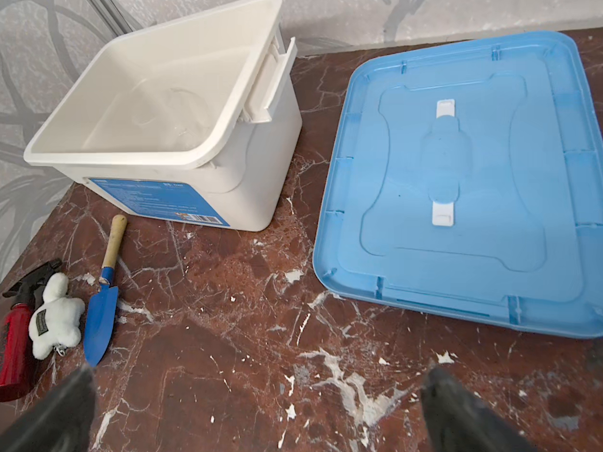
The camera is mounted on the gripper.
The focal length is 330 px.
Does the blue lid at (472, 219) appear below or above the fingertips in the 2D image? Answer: above
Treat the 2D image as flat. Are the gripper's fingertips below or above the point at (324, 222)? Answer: below
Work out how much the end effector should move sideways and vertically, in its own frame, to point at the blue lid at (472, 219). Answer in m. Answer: right 0.218 m, then down 0.074 m
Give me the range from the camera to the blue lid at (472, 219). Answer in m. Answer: 0.318 m
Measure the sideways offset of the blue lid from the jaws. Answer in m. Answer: right 0.218 m
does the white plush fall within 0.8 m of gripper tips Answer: yes
